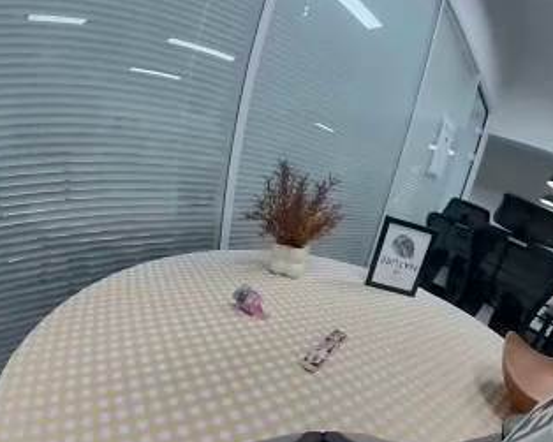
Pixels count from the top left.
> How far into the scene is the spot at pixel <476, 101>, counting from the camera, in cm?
232.7 centimetres
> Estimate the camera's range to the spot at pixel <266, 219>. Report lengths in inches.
25.3 inches
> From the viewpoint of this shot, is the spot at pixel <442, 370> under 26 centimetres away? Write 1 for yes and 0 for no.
0
